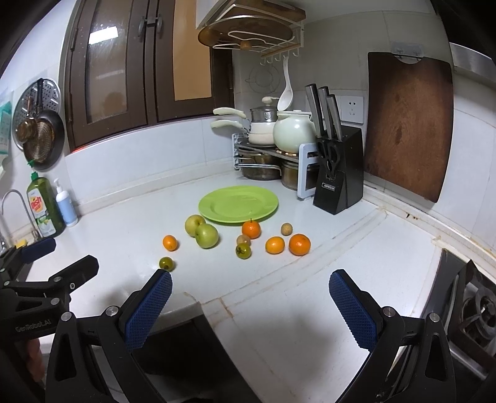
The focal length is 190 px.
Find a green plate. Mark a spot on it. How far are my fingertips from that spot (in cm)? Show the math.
Where the fingertips would meet: pixel (252, 265), depth ≈ 12.9 cm
Green plate: pixel (233, 205), depth ≈ 54.1 cm
Forward = object depth − fingertip depth = 54.1 − 12.9 = 41.2 cm
Right of the fingertips ≈ -5.1 cm
Down from the fingertips ≈ -5.9 cm
Distance = √(forward² + right² + down²) = √(41.2² + (-5.1)² + (-5.9)²) = 41.9 cm
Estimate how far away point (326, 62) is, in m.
0.482
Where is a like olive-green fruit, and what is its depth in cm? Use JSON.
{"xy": [243, 251], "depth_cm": 34.6}
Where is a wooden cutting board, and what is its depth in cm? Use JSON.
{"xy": [400, 116], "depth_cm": 34.6}
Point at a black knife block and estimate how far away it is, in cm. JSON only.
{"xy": [340, 182], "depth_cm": 44.5}
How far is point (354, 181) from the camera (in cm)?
47.3
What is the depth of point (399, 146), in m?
0.383
